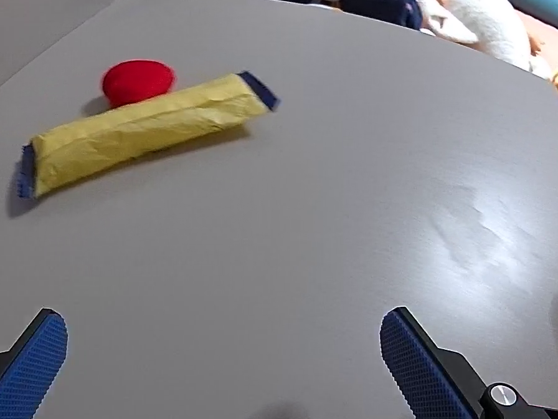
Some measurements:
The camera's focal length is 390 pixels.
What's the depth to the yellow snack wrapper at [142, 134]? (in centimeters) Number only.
19.9
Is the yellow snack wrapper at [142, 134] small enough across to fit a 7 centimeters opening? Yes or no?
Yes.
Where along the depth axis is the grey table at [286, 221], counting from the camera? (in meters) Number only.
0.181
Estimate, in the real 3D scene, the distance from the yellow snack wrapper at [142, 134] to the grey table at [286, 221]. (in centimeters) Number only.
8.8
